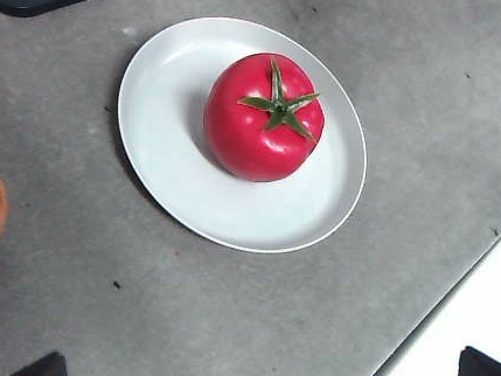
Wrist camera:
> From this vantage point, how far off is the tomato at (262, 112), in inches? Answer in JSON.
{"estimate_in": 13.2}
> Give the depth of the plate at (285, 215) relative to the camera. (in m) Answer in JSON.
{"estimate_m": 0.384}
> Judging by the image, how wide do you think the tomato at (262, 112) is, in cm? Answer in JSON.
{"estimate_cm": 7.7}
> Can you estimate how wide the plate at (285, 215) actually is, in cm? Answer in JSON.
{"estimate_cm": 18.7}
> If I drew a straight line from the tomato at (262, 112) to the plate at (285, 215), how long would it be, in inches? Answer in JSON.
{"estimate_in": 3.2}
